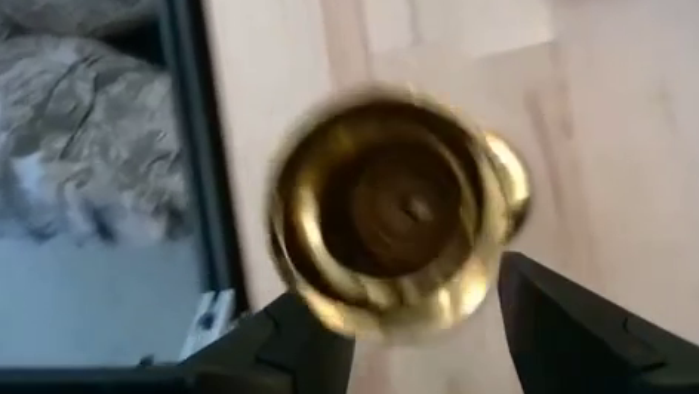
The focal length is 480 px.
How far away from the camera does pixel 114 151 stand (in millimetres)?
547

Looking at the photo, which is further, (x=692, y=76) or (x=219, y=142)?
(x=219, y=142)

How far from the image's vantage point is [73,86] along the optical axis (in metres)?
0.561

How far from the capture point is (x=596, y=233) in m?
0.227

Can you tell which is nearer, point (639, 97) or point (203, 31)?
point (639, 97)

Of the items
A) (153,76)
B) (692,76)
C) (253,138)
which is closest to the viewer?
(692,76)

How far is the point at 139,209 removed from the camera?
55.1 centimetres

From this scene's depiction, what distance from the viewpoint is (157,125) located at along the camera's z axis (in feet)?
1.818

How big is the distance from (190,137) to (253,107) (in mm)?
43

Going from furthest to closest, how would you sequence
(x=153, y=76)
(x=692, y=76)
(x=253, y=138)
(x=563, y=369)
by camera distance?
1. (x=153, y=76)
2. (x=253, y=138)
3. (x=692, y=76)
4. (x=563, y=369)

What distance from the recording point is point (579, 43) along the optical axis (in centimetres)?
22.7

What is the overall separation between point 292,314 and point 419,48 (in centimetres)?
20.4

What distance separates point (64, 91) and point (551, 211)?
21.42 inches

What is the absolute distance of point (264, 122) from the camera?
27.9 centimetres

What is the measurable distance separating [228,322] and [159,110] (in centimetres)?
35.4

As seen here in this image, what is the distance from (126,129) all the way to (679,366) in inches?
22.90

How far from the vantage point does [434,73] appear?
24.9 centimetres

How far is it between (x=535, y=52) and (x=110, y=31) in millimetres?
537

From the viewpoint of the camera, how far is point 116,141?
1.802ft

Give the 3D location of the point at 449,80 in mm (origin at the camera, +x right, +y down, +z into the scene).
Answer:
(52, -61, 247)

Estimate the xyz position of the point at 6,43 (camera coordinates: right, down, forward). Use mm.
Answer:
(-387, -174, 570)

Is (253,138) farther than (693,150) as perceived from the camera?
Yes

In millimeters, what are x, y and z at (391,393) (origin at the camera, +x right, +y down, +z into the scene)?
(23, 106, 260)
